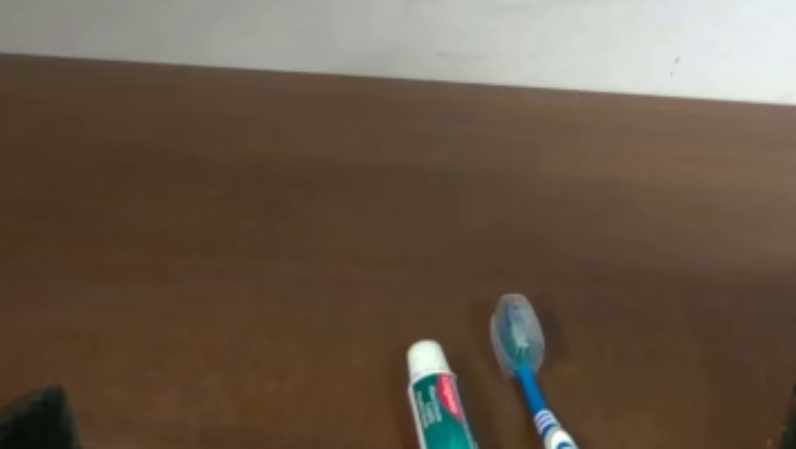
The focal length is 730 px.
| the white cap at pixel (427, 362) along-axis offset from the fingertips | 0.171 m |
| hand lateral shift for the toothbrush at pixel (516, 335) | Right: 0.037 m |
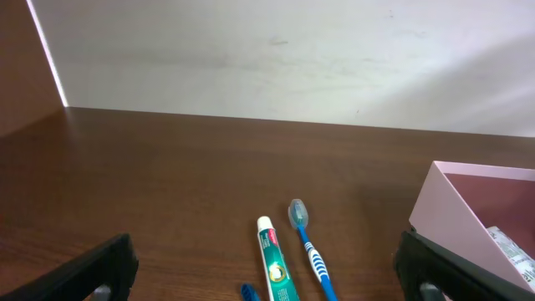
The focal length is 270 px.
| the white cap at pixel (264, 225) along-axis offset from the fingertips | 0.169 m |
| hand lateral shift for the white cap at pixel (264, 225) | Left: 0.003 m |
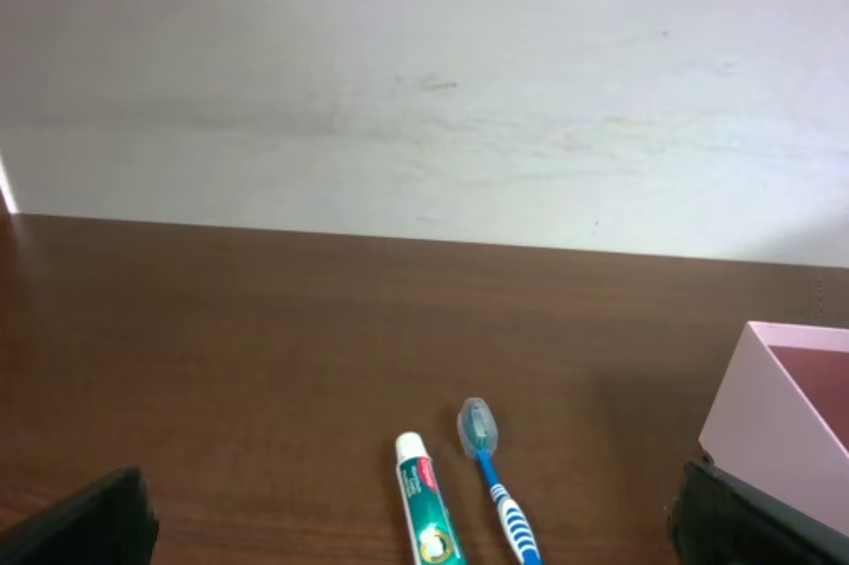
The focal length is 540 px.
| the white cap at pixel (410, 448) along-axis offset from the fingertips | 0.171 m |
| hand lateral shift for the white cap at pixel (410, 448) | Left: 0.004 m |
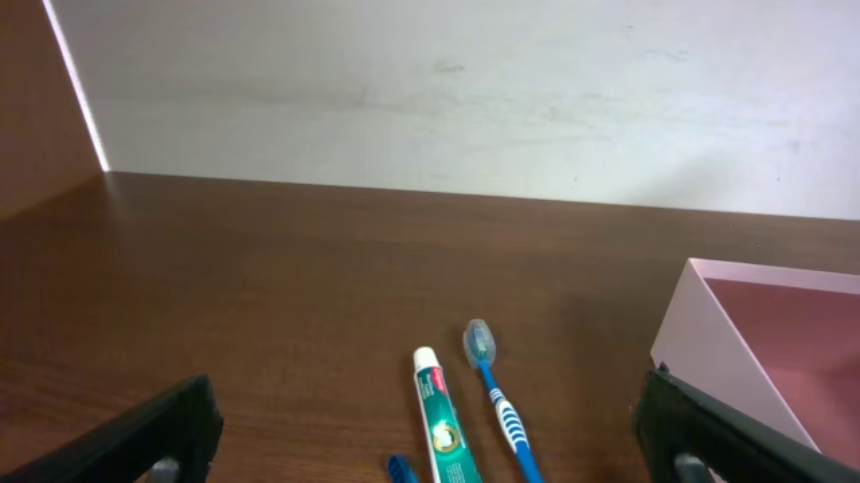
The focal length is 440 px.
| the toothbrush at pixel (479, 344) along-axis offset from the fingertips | 0.191 m |
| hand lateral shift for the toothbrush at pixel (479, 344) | Right: 0.037 m |
